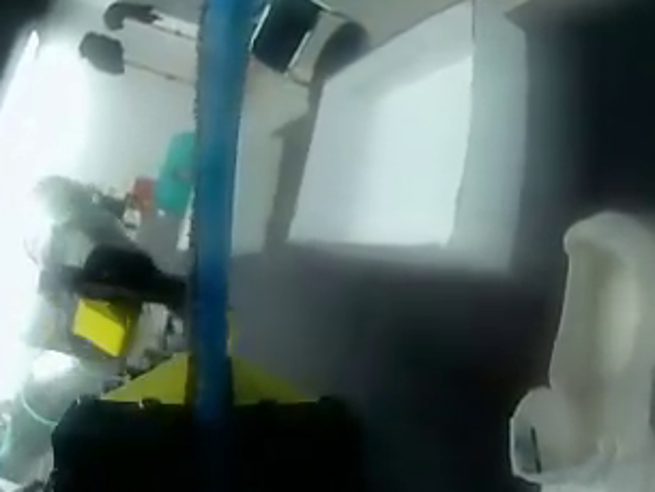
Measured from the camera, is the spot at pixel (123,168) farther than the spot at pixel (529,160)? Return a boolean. True
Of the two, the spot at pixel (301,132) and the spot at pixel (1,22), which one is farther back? The spot at pixel (1,22)
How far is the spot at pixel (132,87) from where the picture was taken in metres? ~4.16 m
